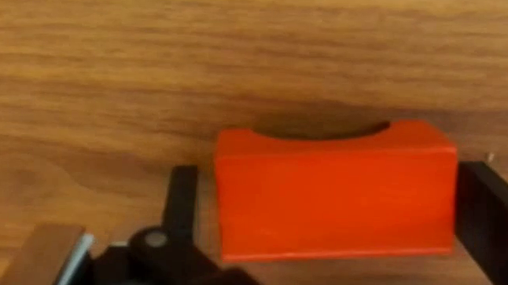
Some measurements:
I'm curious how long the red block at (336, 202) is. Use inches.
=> around 2.4 inches
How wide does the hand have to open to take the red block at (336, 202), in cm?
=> around 3.1 centimetres
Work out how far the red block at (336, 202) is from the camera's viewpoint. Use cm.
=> around 15.0 centimetres
